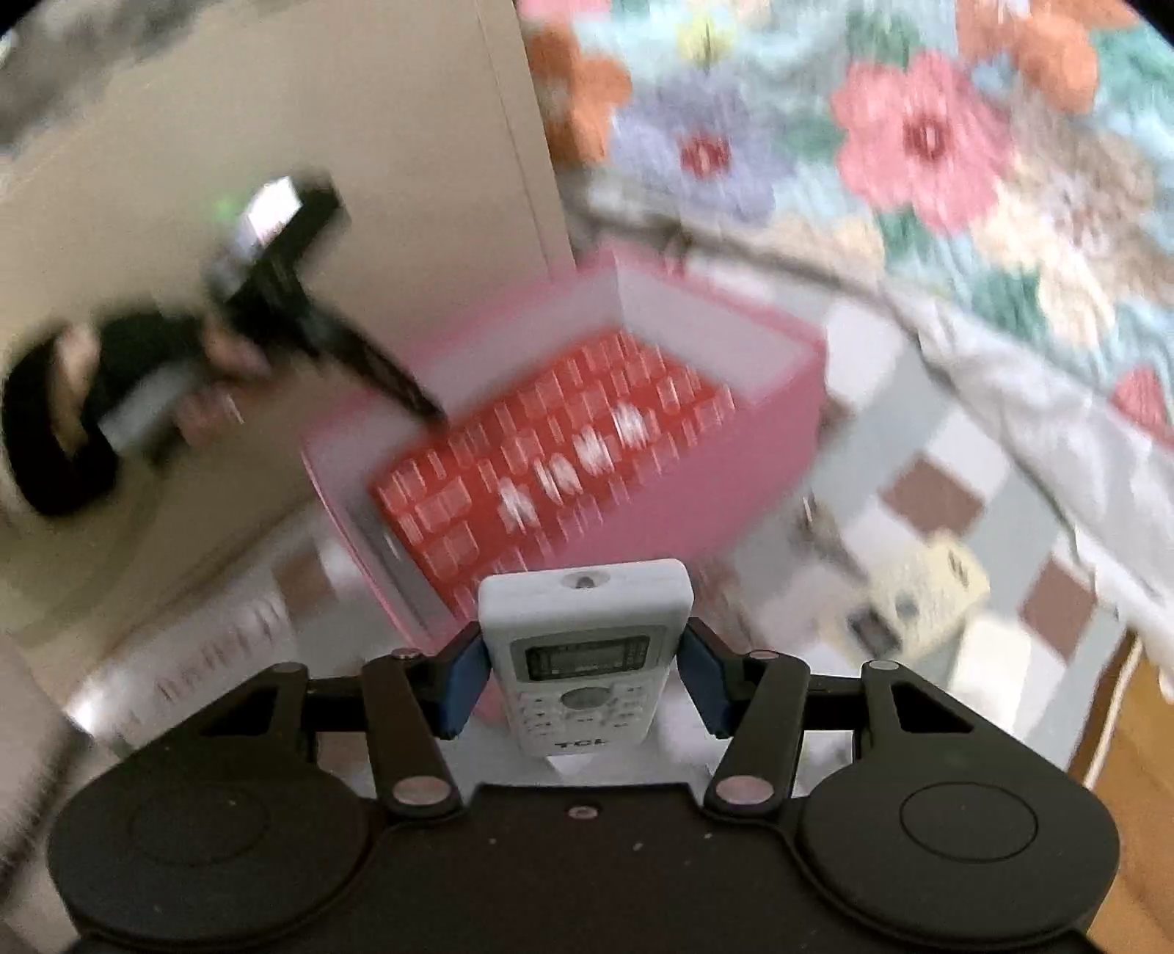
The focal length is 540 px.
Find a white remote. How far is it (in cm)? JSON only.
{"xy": [580, 643], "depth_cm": 12.1}
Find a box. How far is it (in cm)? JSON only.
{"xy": [687, 514], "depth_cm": 28.4}
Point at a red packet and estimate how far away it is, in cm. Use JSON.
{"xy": [486, 498], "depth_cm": 35.9}
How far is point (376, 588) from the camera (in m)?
0.238
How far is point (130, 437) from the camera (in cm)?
21.3
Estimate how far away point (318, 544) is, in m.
0.408
